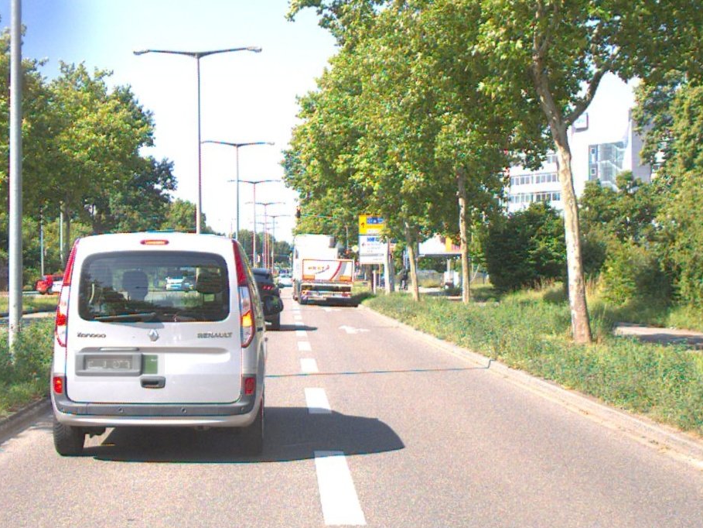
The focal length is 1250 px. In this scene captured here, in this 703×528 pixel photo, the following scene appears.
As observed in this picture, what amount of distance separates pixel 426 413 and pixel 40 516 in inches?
264

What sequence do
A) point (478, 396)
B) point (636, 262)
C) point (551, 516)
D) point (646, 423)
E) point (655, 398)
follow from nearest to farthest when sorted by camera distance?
point (551, 516), point (646, 423), point (655, 398), point (478, 396), point (636, 262)

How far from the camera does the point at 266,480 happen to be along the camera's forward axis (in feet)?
29.7

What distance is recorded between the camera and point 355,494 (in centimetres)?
848

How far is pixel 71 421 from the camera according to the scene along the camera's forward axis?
9155mm

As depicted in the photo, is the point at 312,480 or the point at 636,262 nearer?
the point at 312,480

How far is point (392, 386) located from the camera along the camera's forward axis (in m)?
17.0

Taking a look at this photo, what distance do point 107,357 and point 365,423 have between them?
158 inches

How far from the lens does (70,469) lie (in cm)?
942

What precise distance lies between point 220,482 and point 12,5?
945 centimetres

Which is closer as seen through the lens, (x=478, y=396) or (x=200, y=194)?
(x=478, y=396)

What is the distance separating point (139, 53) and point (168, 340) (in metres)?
42.9

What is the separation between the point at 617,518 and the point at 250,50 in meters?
44.5

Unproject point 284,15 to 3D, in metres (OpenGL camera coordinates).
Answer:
(-1.30, 4.58, -24.24)

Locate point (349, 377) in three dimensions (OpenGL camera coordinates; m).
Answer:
(-0.04, -1.60, -18.43)

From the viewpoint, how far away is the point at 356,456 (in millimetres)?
10242

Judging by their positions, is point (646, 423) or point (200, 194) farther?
point (200, 194)

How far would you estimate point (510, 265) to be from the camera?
70.5 meters

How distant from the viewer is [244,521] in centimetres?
757

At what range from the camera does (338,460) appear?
399 inches

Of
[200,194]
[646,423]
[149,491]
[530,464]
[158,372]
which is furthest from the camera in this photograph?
[200,194]

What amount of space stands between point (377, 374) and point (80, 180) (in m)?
53.1

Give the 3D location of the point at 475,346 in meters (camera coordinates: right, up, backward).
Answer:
(2.31, -1.47, -23.69)
